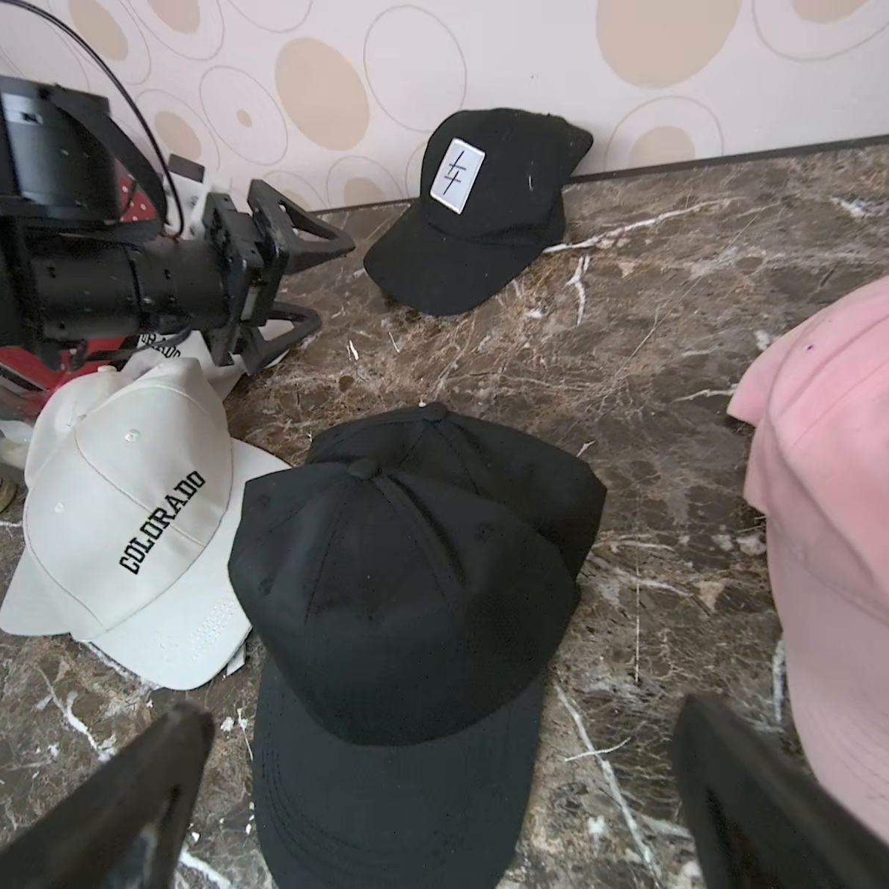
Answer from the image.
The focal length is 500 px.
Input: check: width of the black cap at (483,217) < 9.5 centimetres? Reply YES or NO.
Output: NO.
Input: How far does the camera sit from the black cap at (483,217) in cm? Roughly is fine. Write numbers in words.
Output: Forty-three centimetres.
